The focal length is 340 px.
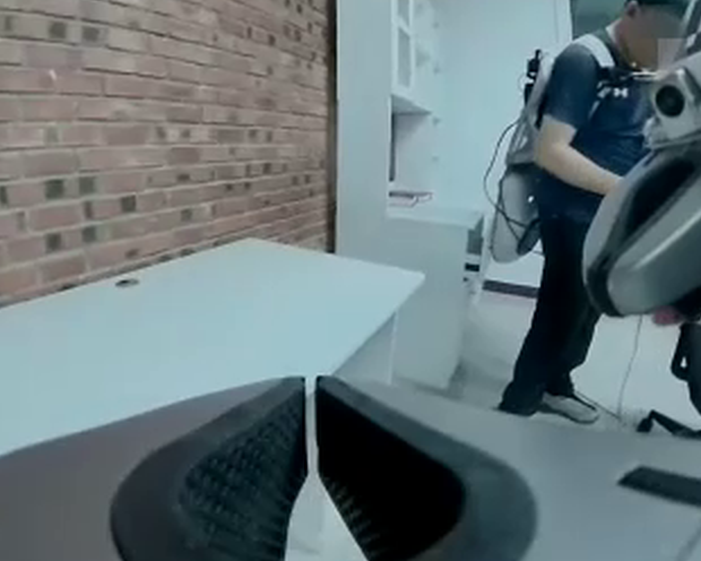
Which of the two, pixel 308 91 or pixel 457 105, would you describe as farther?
pixel 457 105

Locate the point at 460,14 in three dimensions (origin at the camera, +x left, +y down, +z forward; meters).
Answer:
(-0.852, -1.848, 1.962)

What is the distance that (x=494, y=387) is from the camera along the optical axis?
1.59 metres

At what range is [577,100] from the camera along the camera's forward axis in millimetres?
768

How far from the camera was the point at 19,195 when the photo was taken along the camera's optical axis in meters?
0.50

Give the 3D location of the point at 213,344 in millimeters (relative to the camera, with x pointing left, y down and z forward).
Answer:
(218, 110, 532)

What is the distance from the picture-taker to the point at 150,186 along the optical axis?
2.552ft

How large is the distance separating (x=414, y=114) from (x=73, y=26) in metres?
1.84

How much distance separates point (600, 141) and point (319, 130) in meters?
1.08

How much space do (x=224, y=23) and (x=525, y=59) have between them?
206.1cm

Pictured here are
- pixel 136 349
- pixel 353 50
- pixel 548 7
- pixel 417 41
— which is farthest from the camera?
pixel 548 7

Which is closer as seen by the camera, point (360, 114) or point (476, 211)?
point (360, 114)

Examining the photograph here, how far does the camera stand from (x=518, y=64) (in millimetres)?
1945

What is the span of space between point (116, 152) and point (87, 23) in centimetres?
32.0

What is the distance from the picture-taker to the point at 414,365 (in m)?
1.63

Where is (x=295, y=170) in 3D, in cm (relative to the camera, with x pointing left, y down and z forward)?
(22.1, -44.3, 132.0)

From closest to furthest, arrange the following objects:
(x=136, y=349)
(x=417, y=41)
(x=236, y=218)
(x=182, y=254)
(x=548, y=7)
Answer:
(x=136, y=349), (x=182, y=254), (x=236, y=218), (x=417, y=41), (x=548, y=7)

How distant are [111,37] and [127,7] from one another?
0.308 feet

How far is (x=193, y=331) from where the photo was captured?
563 mm

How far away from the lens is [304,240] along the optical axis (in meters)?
1.48

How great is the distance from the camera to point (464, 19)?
6.445 feet

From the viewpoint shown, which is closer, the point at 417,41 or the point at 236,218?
the point at 236,218

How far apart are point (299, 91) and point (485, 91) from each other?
1.54 meters
